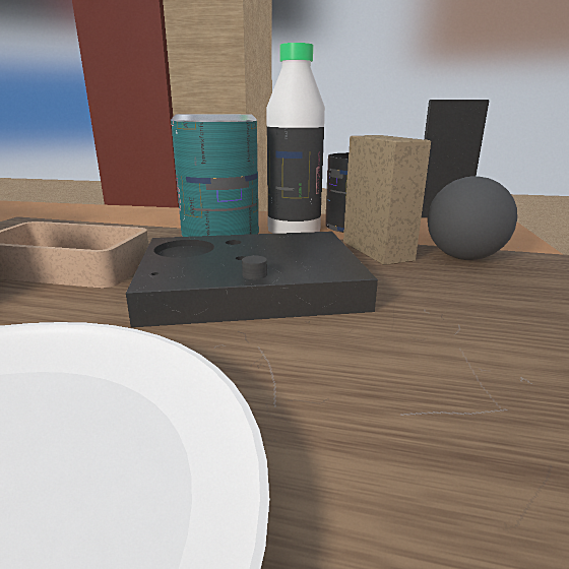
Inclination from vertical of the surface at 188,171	0 degrees
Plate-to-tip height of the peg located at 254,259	10 mm
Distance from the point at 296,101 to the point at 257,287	212 mm
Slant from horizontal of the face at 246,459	41 degrees
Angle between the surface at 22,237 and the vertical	0 degrees
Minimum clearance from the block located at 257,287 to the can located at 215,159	35 mm
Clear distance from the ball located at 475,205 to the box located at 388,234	11 mm
